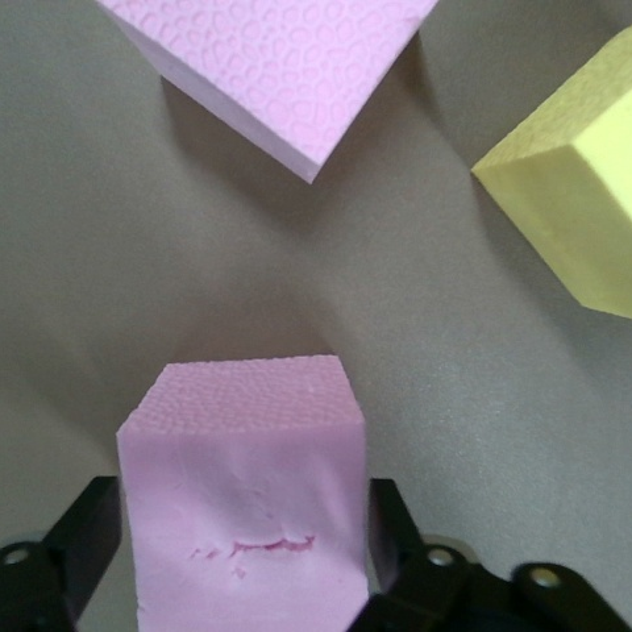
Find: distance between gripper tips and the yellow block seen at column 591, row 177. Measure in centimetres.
The gap is 13.4cm.

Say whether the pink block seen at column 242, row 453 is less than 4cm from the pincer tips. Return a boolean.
False

